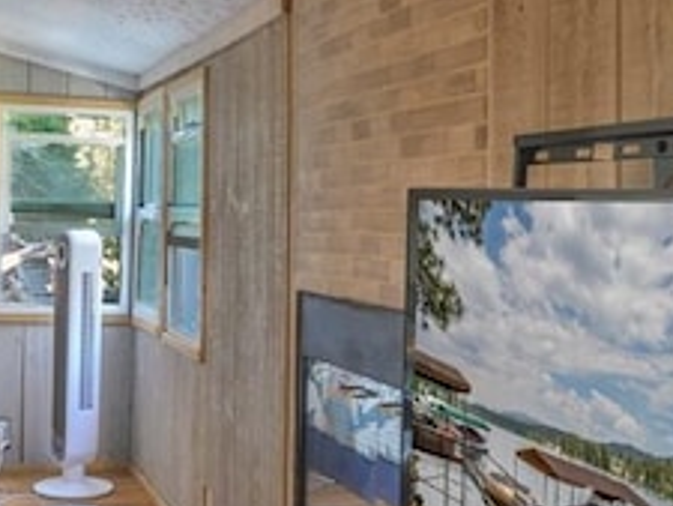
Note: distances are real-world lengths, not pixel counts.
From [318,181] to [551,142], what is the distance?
4.22 feet

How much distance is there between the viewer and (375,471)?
233cm

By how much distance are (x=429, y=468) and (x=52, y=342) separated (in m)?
3.75

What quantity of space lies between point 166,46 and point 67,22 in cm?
43

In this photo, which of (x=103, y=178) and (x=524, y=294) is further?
(x=103, y=178)

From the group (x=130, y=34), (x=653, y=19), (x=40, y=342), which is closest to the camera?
(x=653, y=19)

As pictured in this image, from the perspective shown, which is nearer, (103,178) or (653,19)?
(653,19)

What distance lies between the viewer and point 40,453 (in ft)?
16.4

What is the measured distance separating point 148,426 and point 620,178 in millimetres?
3578

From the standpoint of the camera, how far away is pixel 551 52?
1.68m

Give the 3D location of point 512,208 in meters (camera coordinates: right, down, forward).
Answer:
(0.21, -0.06, 1.28)

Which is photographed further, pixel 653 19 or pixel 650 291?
pixel 653 19

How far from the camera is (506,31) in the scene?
1813 mm

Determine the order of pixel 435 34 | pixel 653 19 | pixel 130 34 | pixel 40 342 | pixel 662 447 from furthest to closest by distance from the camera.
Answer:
pixel 40 342 → pixel 130 34 → pixel 435 34 → pixel 653 19 → pixel 662 447

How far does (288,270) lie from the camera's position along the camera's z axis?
9.43 ft

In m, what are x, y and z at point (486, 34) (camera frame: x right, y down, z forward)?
(0.27, -0.41, 1.90)

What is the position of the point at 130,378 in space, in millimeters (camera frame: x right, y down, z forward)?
(-1084, 656, 5055)

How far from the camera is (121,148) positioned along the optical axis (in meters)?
5.10

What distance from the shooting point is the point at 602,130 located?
1344mm

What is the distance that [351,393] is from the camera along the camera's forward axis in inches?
94.7

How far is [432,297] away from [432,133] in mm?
661

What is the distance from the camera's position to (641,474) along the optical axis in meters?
1.05

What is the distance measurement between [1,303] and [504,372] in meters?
4.08
